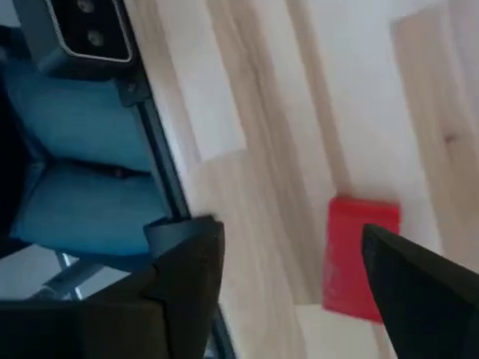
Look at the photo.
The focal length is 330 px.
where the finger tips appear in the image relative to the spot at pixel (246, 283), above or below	above
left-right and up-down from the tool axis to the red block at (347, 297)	right: 3.2cm; down: 5.6cm
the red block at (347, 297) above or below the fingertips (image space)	below
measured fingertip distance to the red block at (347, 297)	7.4cm
